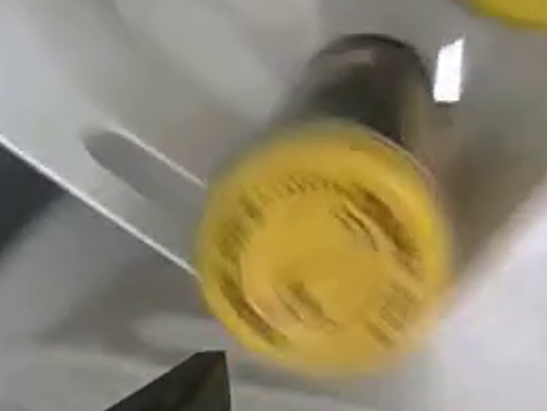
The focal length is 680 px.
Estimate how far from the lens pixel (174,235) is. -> Roughly 173 millimeters
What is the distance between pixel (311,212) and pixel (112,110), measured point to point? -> Roughly 94 millimeters
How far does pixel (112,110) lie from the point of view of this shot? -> Roughly 195 millimeters
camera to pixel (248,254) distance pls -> Roughly 125 millimeters
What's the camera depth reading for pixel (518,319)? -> Roughly 243 millimeters
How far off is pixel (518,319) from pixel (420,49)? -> Roughly 106 millimeters
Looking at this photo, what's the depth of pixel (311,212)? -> Roughly 121 millimeters
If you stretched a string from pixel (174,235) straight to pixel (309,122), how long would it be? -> Roughly 59 millimeters
